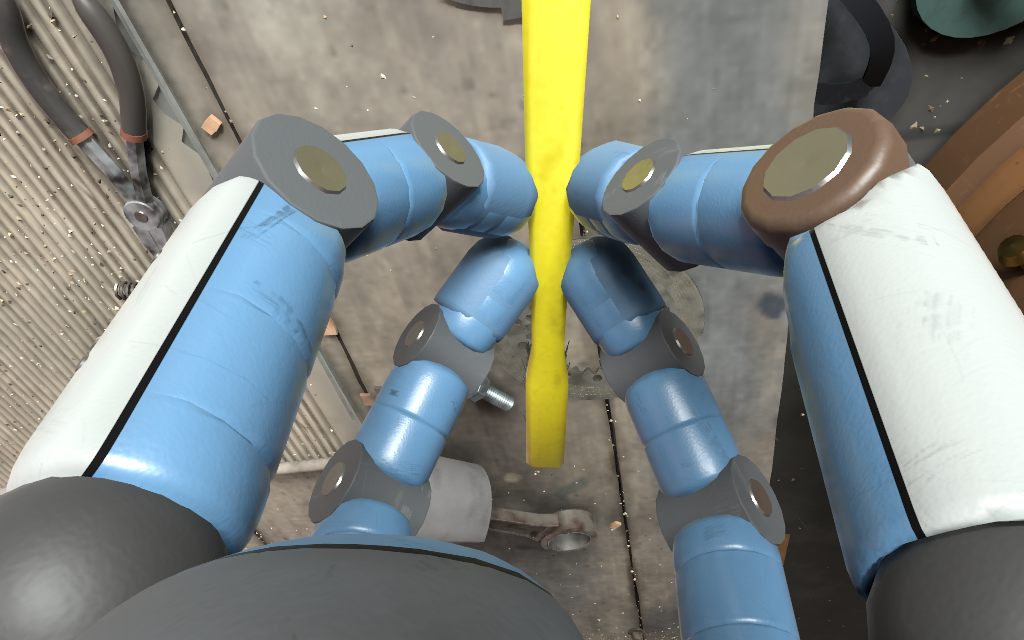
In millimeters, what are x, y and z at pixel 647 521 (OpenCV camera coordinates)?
(95, 142, 449)

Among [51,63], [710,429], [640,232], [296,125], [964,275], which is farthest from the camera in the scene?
[51,63]

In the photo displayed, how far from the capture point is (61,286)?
12.84 inches

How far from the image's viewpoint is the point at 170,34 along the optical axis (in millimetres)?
239

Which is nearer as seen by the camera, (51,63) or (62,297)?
(51,63)

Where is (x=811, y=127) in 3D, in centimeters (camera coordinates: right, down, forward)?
(4.4, -2.8, 9.4)

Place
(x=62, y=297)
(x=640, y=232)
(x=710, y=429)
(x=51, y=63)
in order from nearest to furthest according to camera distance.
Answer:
1. (x=640, y=232)
2. (x=710, y=429)
3. (x=51, y=63)
4. (x=62, y=297)

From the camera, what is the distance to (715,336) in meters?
0.325

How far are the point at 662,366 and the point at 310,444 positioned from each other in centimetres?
30.7

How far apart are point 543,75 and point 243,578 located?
4.98 inches

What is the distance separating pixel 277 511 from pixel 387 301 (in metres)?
0.241

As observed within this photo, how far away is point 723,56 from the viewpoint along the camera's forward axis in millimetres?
231

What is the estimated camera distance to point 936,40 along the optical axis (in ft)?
1.464

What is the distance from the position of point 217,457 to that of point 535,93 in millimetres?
109

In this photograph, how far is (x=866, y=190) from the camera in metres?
0.081

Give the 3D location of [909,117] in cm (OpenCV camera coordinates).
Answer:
(30.1, -15.3, 48.4)

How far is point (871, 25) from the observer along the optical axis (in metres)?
0.404

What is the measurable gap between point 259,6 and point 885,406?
243 millimetres

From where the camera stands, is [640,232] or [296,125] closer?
[296,125]

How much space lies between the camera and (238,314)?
0.071 metres

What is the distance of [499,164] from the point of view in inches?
5.63

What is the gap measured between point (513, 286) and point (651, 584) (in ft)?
1.403

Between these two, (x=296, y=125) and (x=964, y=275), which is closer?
(x=964, y=275)
